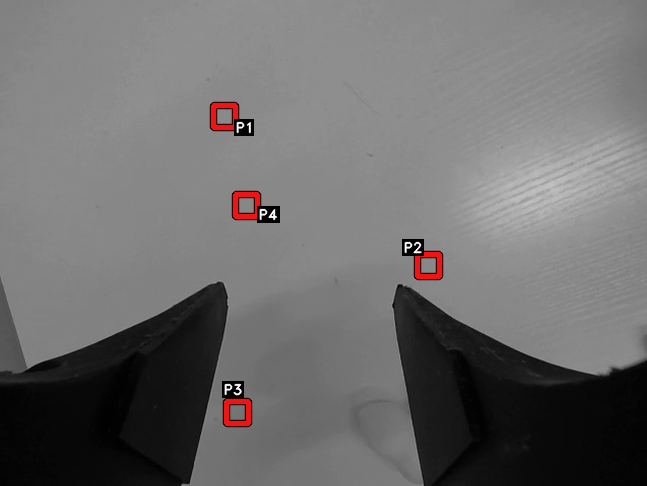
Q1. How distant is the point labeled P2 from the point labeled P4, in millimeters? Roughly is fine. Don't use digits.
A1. one hundred forty-four millimetres

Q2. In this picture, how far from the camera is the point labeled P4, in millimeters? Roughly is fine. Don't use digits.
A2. three hundred seven millimetres

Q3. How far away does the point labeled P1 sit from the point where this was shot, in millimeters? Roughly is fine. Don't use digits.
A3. three hundred thirteen millimetres

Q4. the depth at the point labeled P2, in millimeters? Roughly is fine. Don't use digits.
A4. two hundred seventy-one millimetres

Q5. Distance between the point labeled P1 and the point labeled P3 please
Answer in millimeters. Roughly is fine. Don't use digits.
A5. two hundred thirty-one millimetres

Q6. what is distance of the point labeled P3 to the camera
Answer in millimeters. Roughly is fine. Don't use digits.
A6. three hundred six millimetres

